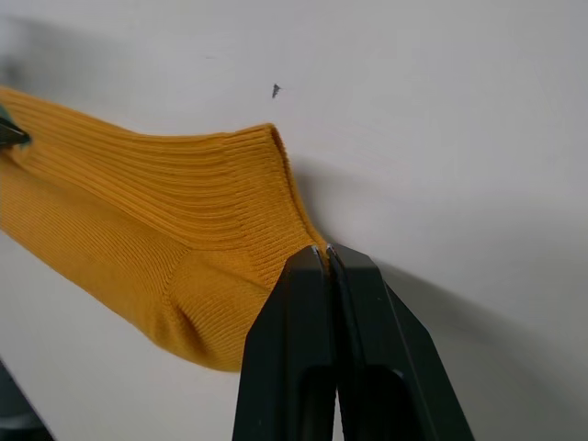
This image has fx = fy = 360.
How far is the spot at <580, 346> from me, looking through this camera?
93 millimetres
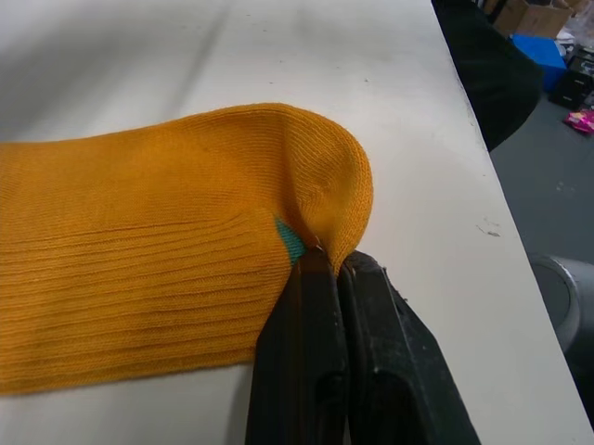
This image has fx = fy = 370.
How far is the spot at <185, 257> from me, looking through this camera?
96 millimetres
